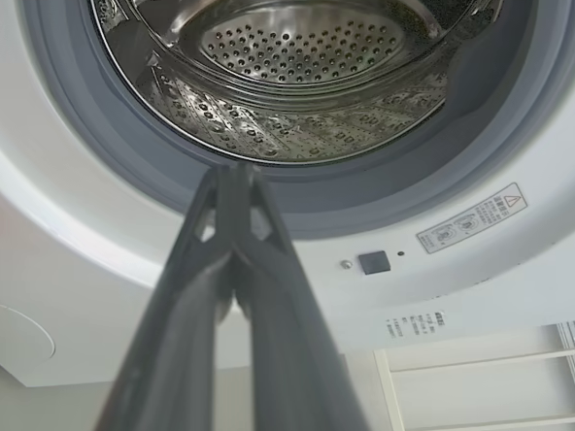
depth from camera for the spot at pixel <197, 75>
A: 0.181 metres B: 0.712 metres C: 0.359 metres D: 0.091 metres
B

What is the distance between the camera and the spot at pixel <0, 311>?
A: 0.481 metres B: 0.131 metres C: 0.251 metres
A

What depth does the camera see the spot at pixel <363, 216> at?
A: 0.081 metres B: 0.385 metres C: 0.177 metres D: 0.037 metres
B

